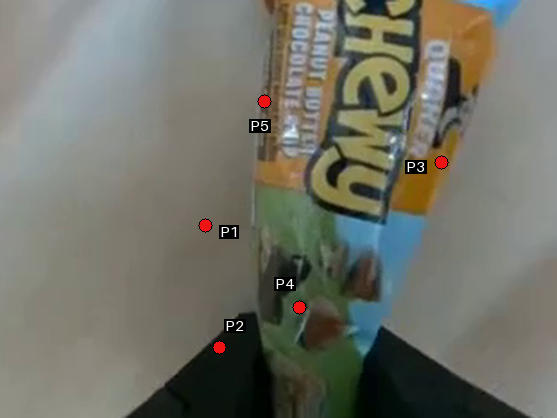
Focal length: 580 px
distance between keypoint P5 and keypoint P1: 32 millimeters
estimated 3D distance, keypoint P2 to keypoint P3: 42 millimeters
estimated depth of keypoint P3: 80 millimeters
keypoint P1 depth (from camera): 105 millimeters
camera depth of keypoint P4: 79 millimeters
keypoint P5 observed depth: 81 millimeters
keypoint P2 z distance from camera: 88 millimeters
